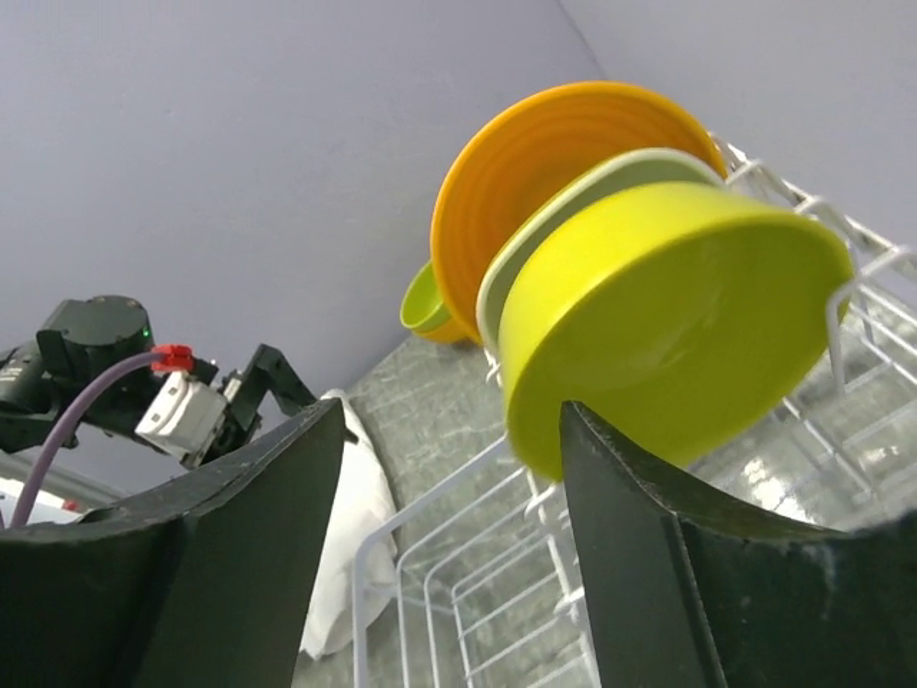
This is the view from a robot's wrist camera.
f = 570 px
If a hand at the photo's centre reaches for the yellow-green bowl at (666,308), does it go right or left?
Right
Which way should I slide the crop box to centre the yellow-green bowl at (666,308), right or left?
Right
